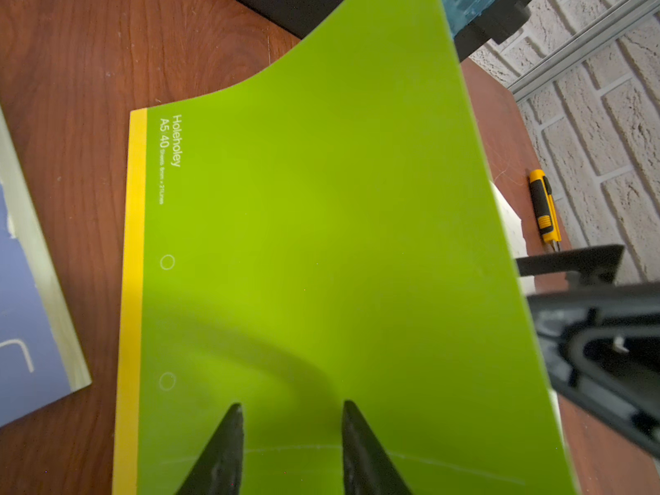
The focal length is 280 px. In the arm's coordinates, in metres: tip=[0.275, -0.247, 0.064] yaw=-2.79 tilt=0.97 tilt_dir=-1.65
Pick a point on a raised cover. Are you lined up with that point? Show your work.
Raised cover: pixel (333, 215)
Spot straight below the gripper: (269, 407)
Gap right in the image ≈ 0.007 m
Gap up in the image ≈ 0.066 m
Image right, in the arm's axes = (cos(yaw), sin(yaw)) = (cos(-2.79), sin(-2.79)) = (-0.939, -0.344)
Image up, in the arm's axes = (-sin(yaw), cos(yaw)) = (0.344, -0.939)
Move = gap right × image right + gap up × image up = 0.007 × (-0.939, -0.344) + 0.066 × (0.344, -0.939) = (0.016, -0.064) m
Goal = tip + move = (0.275, -0.247) + (0.016, -0.064) = (0.291, -0.311) m
Length of the move = √(0.016² + (-0.064)²) = 0.066 m
Lined up (within 0.02 m)? 0.066 ≥ 0.02, so no
